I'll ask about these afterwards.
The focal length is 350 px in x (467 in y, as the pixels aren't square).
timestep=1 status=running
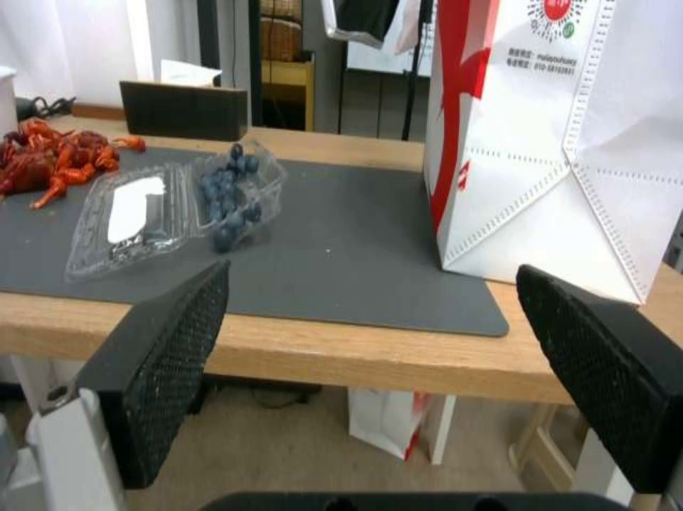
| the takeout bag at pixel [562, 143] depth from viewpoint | 30.3 centimeters |
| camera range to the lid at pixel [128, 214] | 34.8 centimeters |
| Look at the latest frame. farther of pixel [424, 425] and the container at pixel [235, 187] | pixel [424, 425] |
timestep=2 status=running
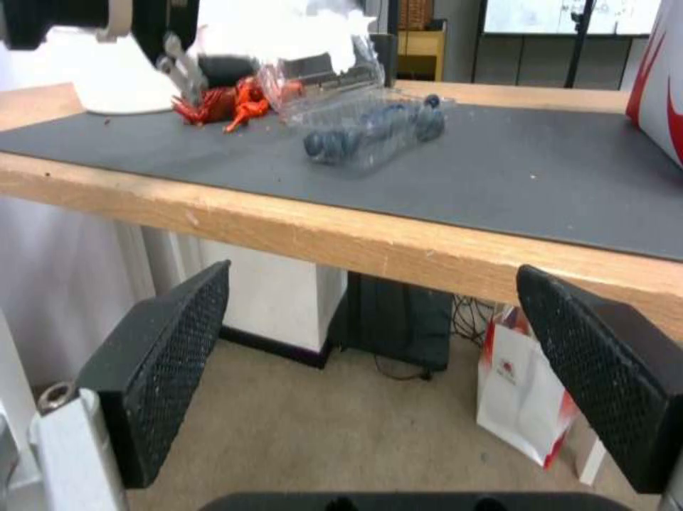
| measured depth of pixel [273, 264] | 113.9 centimeters |
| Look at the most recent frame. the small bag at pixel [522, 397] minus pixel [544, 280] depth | 82.4 centimeters |
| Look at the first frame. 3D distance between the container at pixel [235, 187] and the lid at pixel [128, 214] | 12.1 centimeters |
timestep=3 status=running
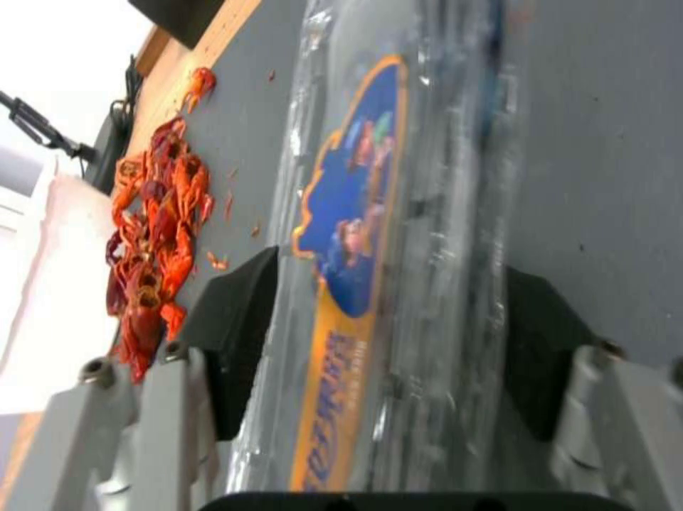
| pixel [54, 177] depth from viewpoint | 34.4 centimeters |
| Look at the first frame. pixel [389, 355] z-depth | 25.3 centimeters |
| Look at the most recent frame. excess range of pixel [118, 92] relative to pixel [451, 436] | 55.2 centimeters |
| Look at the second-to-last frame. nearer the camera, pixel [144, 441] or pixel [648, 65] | pixel [144, 441] |
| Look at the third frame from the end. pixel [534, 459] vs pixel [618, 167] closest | pixel [618, 167] |
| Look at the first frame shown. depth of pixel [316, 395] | 125.5 centimeters |
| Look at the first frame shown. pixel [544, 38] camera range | 28.2 centimeters |
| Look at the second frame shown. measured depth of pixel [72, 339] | 115.2 centimeters |
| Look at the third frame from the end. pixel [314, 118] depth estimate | 270.1 centimeters |
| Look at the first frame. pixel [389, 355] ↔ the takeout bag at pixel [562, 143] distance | 21.3 centimeters |
